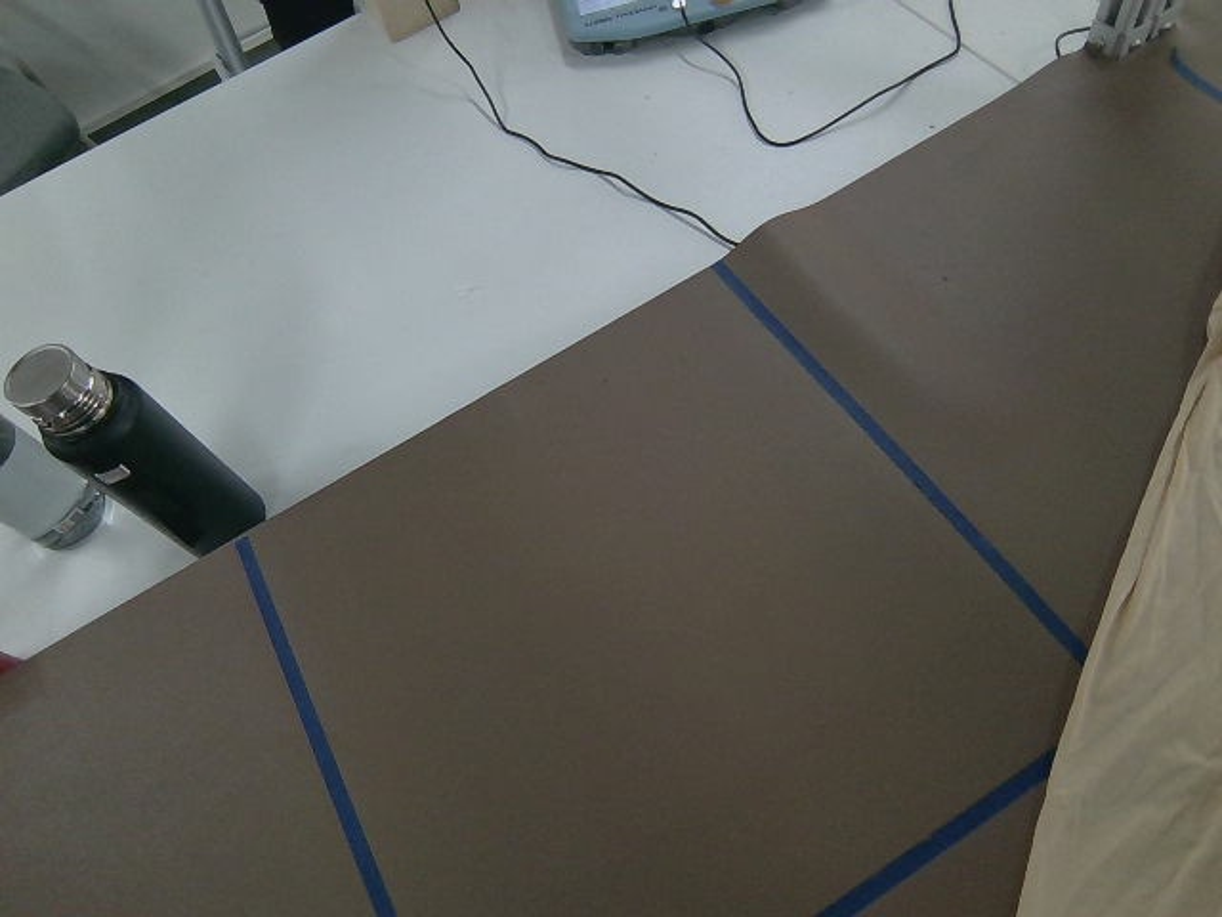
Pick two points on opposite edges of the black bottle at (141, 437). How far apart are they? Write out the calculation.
Physical size ≈ 6.4 cm
Edge pixels: (105, 489), (161, 409)
Size in the image = √((161 − 105)² + (489 − 409)²) = 98 px
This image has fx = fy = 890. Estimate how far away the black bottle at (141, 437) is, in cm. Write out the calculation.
Distance from the camera = focal length × physical size ÷ size in the image = 890 × 6.4 ÷ 98 = 58.1 cm
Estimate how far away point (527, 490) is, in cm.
60.3
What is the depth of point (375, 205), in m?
0.917
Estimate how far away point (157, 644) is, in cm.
58.9
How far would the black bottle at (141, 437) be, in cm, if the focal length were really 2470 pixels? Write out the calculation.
Distance from the camera = focal length × physical size ÷ size in the image = 2470 × 6.4 ÷ 98 = 161.3 cm
